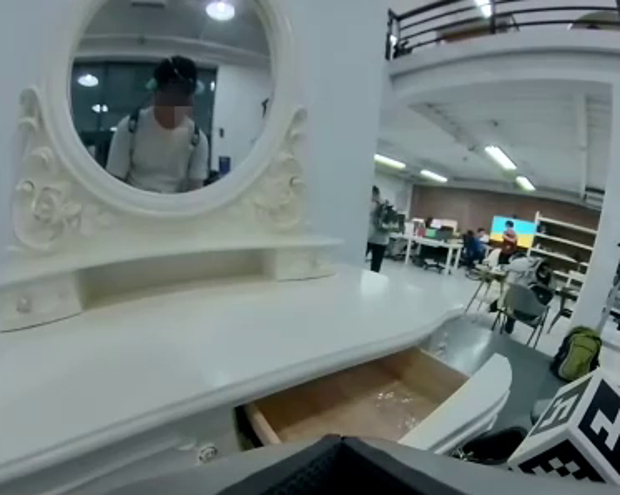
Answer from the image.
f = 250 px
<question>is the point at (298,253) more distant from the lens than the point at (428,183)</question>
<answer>No.</answer>
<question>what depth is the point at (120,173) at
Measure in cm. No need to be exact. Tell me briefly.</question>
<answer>Estimated at 47 centimetres.</answer>
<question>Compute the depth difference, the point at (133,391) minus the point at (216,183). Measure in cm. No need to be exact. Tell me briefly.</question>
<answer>I'd say -36 centimetres.</answer>
